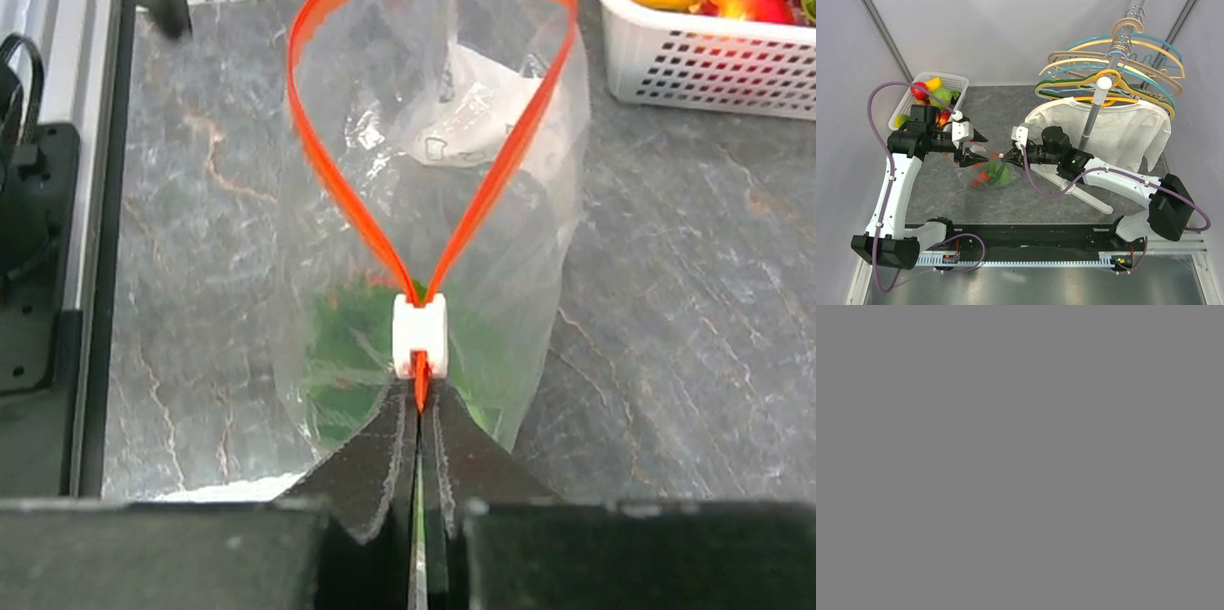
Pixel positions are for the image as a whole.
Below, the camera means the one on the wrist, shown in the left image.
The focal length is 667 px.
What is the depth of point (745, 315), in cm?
42.6
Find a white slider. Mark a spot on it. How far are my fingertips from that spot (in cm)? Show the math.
Where the fingertips would meet: pixel (422, 386), depth: about 14.9 cm
White slider: pixel (420, 335), depth: about 12.6 cm
Ahead = object depth - fingertip depth = 12.6 - 14.9 = -2.3 cm
Right of the fingertips: about 0.0 cm
Down from the fingertips: about -1.3 cm
Distance = sqrt(ahead^2 + right^2 + down^2) = sqrt((-2.3)^2 + 0.0^2 + (-1.3)^2) = 2.6 cm
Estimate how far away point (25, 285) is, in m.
0.40
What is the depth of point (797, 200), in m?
0.47
